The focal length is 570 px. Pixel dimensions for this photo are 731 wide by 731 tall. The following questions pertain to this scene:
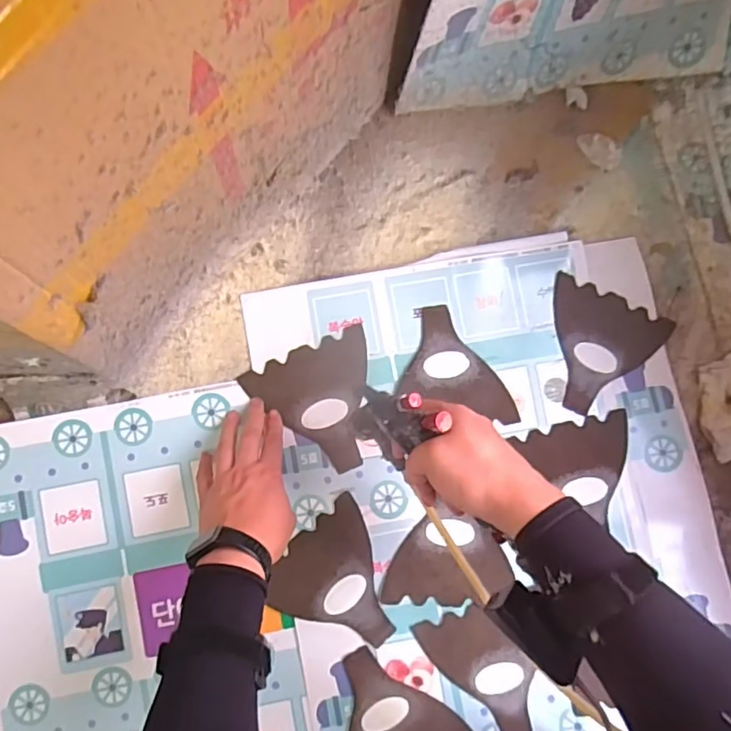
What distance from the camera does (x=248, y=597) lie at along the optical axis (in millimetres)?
426

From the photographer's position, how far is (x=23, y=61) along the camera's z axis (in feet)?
0.83

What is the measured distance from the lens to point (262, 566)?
0.45 m

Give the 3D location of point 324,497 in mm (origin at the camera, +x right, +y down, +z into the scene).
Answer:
(-43, 137, 582)

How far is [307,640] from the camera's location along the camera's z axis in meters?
0.56

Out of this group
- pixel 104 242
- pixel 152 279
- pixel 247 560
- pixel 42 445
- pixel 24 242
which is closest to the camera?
pixel 24 242

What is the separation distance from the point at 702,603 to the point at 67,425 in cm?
68.3

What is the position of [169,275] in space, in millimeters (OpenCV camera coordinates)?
(-178, -81, 510)

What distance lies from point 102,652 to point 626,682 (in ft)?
1.56

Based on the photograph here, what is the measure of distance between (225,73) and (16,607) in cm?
52.8

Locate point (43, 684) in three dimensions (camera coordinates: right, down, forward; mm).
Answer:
(-321, 318, 530)

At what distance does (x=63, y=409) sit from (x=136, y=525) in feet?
0.47

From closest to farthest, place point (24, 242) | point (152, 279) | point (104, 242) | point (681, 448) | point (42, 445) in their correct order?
point (24, 242) < point (104, 242) < point (152, 279) < point (42, 445) < point (681, 448)

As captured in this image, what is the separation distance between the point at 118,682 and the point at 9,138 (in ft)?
1.68

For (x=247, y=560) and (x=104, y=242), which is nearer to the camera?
(x=104, y=242)

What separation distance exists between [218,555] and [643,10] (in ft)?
2.21

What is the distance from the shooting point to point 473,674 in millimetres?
569

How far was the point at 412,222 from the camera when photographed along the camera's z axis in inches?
25.23

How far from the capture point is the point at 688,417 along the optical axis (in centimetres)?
63.2

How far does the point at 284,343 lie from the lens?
600 mm

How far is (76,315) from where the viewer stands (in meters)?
0.42

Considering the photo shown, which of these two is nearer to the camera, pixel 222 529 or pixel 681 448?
pixel 222 529

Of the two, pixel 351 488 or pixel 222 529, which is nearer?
pixel 222 529
